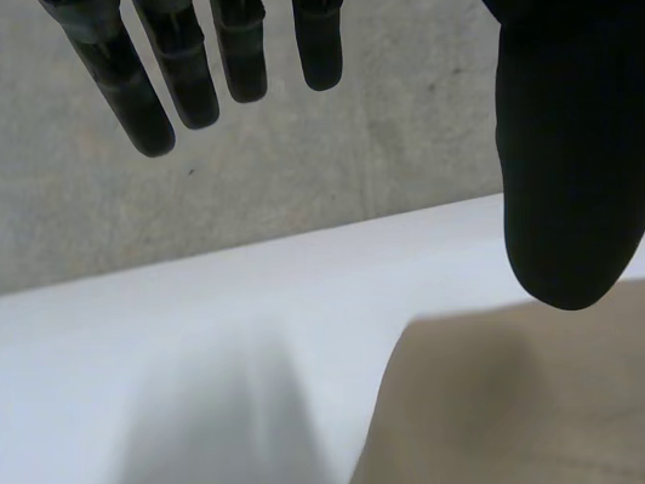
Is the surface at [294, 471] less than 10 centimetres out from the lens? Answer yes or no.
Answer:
no
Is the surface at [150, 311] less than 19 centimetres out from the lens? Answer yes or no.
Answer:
no
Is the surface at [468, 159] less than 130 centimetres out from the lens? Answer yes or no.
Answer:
yes
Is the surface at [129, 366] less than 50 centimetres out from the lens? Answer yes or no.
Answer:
yes
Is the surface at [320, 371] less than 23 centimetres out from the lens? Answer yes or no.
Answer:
no
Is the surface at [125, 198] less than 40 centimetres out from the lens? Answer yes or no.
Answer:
no
